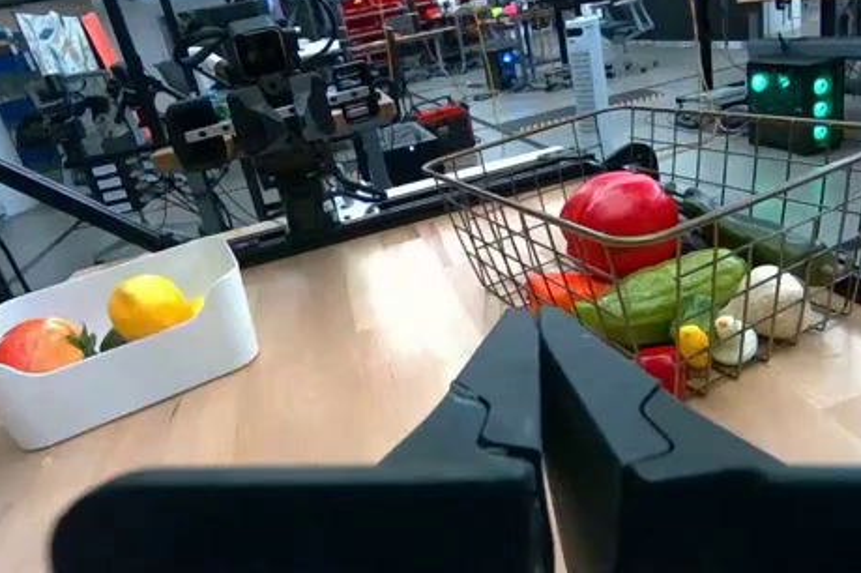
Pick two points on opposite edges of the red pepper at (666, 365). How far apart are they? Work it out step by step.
True size ≈ 2.8 cm
Opposite edges: (648, 348), (685, 382)
Apparent size = √((685 − 648)² + (382 − 348)²) = 50 px
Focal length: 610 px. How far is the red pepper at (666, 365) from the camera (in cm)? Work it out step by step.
Distance from the camera = focal length × true size ÷ apparent size = 610 × 2.8 ÷ 50 = 34.2 cm
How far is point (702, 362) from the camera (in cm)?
36.5
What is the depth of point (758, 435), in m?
0.320
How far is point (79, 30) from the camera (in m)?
3.386
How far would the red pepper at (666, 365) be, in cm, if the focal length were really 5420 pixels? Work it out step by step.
Distance from the camera = focal length × true size ÷ apparent size = 5420 × 2.8 ÷ 50 = 303.5 cm
